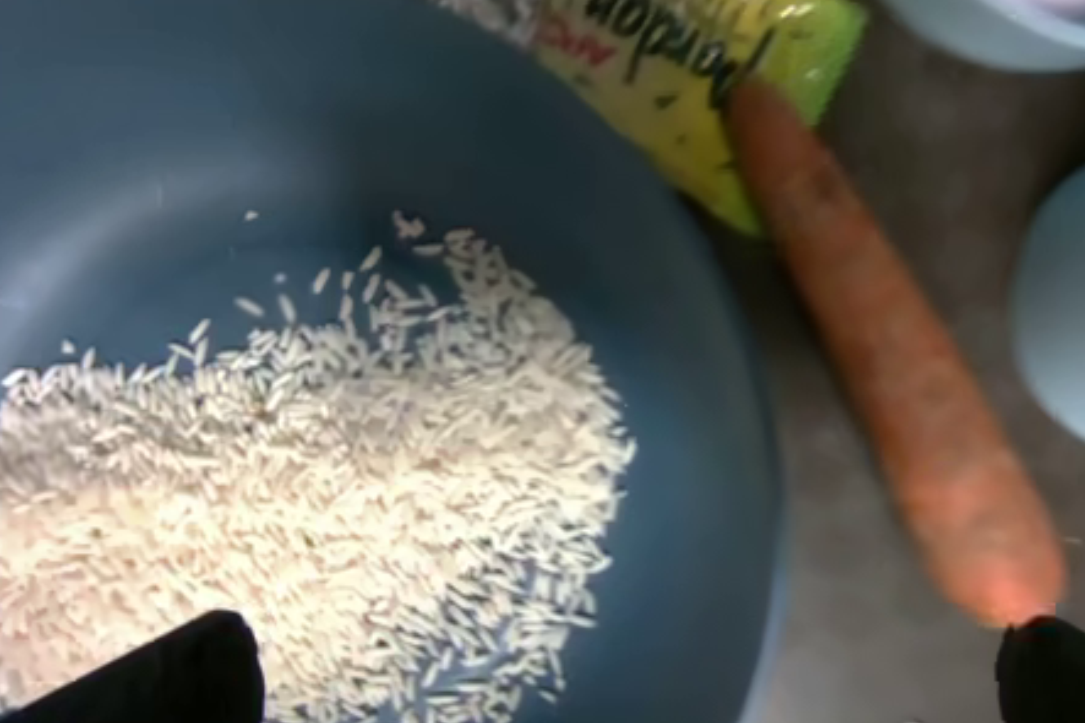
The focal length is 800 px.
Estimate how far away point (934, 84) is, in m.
0.19
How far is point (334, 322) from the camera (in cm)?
18.1
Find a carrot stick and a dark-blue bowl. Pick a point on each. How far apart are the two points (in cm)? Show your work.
Carrot stick: pixel (895, 403), depth ≈ 16.7 cm
Dark-blue bowl: pixel (138, 160), depth ≈ 16.5 cm
Difference across the image ≈ 16.7 cm
Depth difference = 16.7 - 16.5 = 0.2 cm
Total distance = sqrt(difference across the image^2 + depth difference^2) = sqrt(16.7^2 + 0.2^2) = 16.7 cm
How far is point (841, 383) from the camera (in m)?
0.19
